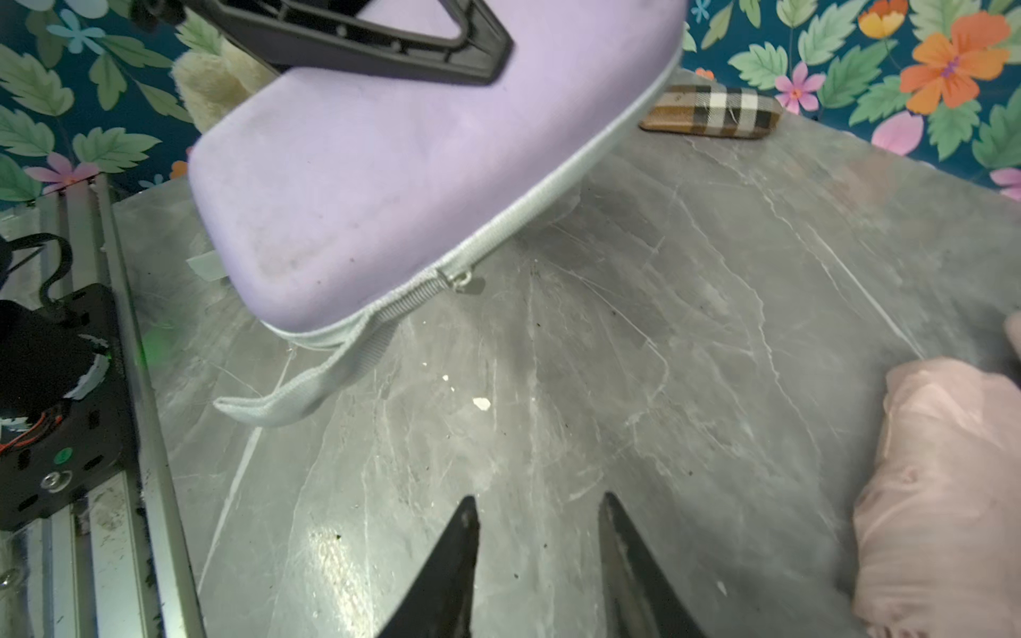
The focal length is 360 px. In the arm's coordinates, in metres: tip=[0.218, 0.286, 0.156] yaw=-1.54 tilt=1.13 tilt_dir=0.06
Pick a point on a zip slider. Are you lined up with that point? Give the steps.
Zip slider: at (461, 278)
Going straight down, the gripper lands at: (541, 567)
Error right in the picture ≈ -0.022 m
Error up in the picture ≈ 0.064 m
Picture right, in the arm's axes = (cos(yaw), sin(yaw)) = (cos(-1.54), sin(-1.54)) = (0.031, -1.000)
Picture up, in the arm's axes = (-sin(yaw), cos(yaw)) = (1.000, 0.031)
Move = error right × picture right + error up × picture up = -0.022 × (0.031, -1.000) + 0.064 × (1.000, 0.031) = (0.063, 0.024) m
New position = tip + move = (0.218, 0.286) + (0.063, 0.024) = (0.281, 0.310) m
Distance to move = √(0.063² + 0.024²) = 0.067 m
Lined up (within 0.02 m)? 0.067 ≥ 0.02, so no
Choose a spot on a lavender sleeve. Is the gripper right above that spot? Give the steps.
Lavender sleeve: at (386, 165)
Going straight down, the gripper lands at: (541, 567)
Error right in the picture ≈ -0.043 m
Error up in the picture ≈ 0.083 m
Picture right, in the arm's axes = (cos(yaw), sin(yaw)) = (cos(-1.54), sin(-1.54)) = (0.031, -1.000)
Picture up, in the arm's axes = (-sin(yaw), cos(yaw)) = (1.000, 0.031)
Move = error right × picture right + error up × picture up = -0.043 × (0.031, -1.000) + 0.083 × (1.000, 0.031) = (0.082, 0.046) m
New position = tip + move = (0.218, 0.286) + (0.082, 0.046) = (0.300, 0.332) m
Distance to move = √(0.082² + 0.046²) = 0.094 m
Lined up (within 0.02 m)? 0.094 ≥ 0.02, so no
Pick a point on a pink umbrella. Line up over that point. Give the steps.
Pink umbrella: at (940, 497)
Going straight down, the gripper lands at: (541, 567)
Error right in the picture ≈ 0.207 m
Error up in the picture ≈ 0.026 m
Picture right, in the arm's axes = (cos(yaw), sin(yaw)) = (cos(-1.54), sin(-1.54)) = (0.031, -1.000)
Picture up, in the arm's axes = (-sin(yaw), cos(yaw)) = (1.000, 0.031)
Move = error right × picture right + error up × picture up = 0.207 × (0.031, -1.000) + 0.026 × (1.000, 0.031) = (0.032, -0.206) m
New position = tip + move = (0.218, 0.286) + (0.032, -0.206) = (0.250, 0.080) m
Distance to move = √(0.032² + (-0.206)²) = 0.208 m
Lined up before moving (within 0.02 m)? 0.208 ≥ 0.02, so no
